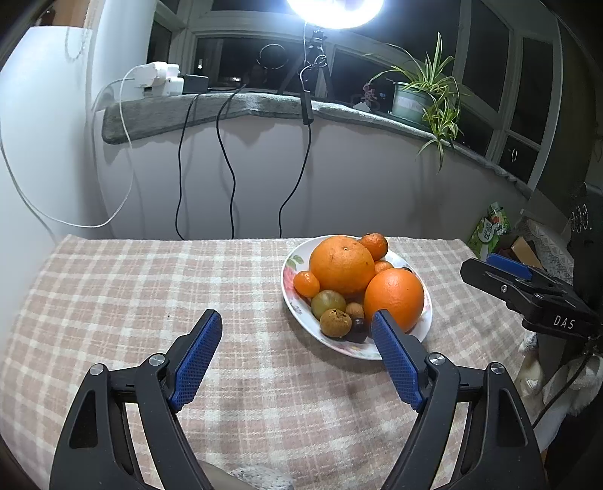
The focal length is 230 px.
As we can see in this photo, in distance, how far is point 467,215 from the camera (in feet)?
2.14

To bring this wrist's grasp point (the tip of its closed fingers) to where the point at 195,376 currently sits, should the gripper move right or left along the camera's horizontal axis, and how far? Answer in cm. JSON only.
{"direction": "left", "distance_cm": 4.0}

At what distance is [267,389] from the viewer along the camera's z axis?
6.80 inches

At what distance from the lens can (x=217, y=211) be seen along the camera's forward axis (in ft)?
1.60

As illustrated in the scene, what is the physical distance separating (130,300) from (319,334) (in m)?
0.21

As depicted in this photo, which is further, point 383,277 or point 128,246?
point 128,246

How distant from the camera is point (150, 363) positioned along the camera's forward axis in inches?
2.65

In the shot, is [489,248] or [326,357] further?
[489,248]

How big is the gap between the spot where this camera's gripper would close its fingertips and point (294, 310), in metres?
0.08

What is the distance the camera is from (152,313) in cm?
20.5

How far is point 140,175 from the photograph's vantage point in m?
0.39

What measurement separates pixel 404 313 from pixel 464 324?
16.0 centimetres

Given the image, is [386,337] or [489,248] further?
[489,248]

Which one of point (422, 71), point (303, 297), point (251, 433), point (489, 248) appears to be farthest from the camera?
point (489, 248)

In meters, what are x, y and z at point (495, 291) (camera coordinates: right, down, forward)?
(0.132, 0.027, 0.111)

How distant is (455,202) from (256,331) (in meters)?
0.71

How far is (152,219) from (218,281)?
32.9cm

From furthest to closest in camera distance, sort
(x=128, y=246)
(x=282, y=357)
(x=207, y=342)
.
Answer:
1. (x=128, y=246)
2. (x=282, y=357)
3. (x=207, y=342)

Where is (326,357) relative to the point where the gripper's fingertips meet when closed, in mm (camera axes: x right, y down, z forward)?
(28, 69, 76)

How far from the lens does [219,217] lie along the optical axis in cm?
49.8

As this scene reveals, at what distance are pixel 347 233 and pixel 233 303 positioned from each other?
42.6 centimetres

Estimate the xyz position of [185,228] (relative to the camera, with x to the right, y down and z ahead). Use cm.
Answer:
(-26.0, -5.1, 49.4)

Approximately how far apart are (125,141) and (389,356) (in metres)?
0.52

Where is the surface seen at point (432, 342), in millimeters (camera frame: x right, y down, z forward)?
(162, 110, 229)

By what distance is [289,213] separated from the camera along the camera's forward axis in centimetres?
53.0

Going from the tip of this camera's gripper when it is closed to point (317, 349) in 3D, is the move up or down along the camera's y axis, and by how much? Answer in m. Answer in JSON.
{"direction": "down", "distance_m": 0.062}

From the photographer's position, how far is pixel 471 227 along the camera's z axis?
69.8 cm
